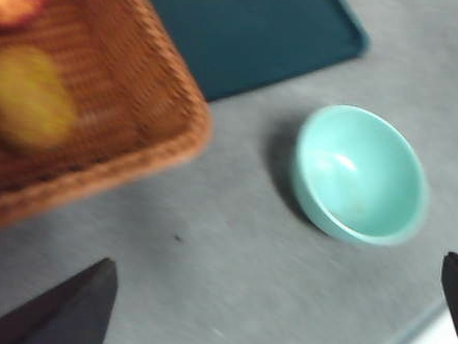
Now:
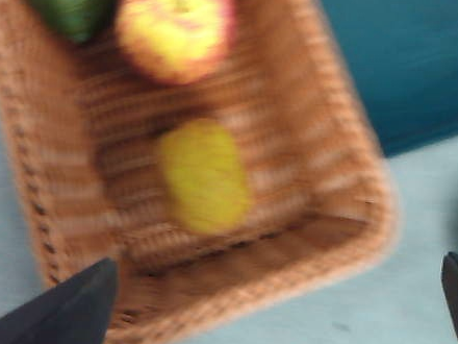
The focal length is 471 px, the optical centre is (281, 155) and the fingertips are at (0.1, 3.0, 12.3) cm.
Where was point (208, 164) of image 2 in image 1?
[29, 77]
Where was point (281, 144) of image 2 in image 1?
[108, 86]
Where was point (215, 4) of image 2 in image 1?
out of view
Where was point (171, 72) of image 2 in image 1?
out of view
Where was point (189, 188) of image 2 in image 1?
[10, 98]
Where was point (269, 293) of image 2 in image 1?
[94, 181]
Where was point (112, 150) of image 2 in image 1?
out of view
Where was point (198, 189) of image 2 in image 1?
[19, 99]
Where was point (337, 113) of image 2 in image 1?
[150, 42]
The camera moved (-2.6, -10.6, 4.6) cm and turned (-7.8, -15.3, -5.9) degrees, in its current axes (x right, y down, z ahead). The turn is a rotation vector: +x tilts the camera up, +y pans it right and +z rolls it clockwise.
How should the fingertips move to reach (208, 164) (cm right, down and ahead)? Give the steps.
Match in image 1: (29, 77)
Lens distortion: small
Without the rotation = (29, 77) rotated by (7.8, 15.3, 5.9) degrees = (180, 2)
Shift in y = 2 − 164 = -162 px
Pixels from centre = 2 − 155 = -153 px
Depth = (focal length × move down − pixels from centre × move ahead) / shift = (471 × (-10.6) − (-153) × 4.6) / (-162) = (-4992.6 − (-703.8)) / (-162) = -4288.8 / (-162) = 26.5 cm
Right of the camera = (x − centre x) × depth / focal length = (208 − 281) × 26.5 / 471 = -4.1 cm
Down from the camera = (y − centre y) × depth / focal length = (164 − 155) × 26.5 / 471 = 0.5 cm
From the fingertips = (right, down, depth) − fingertips = (-4.1, 0.5, 26.5) − (0.1, 3.0, 12.3) = (-4.2, -2.5, 14.2) cm
Would closing now pinch that exact spot? no
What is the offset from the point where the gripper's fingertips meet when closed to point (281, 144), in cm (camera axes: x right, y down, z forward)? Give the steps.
Match in image 1: (108, 86)
Lens distortion: small
Without the rotation = (108, 86) rotated by (7.8, 15.3, 5.9) degrees = (249, 14)
Shift in y = 14 − 144 = -130 px
Pixels from centre = 14 − 155 = -141 px
Depth = (focal length × move down − pixels from centre × move ahead) / shift = (471 × (-10.6) − (-141) × 4.6) / (-130) = (-4992.6 − (-648.6)) / (-130) = -4344 / (-130) = 33.4 cm
Right of the camera = (x − centre x) × depth / focal length = (281 − 281) × 33.4 / 471 = 0.0 cm
Down from the camera = (y − centre y) × depth / focal length = (144 − 155) × 33.4 / 471 = -0.8 cm
From the fingertips = (right, down, depth) − fingertips = (0.0, -0.8, 33.4) − (0.1, 3.0, 12.3) = (-0.1, -3.8, 21.1) cm
Would closing now pinch that exact spot? no
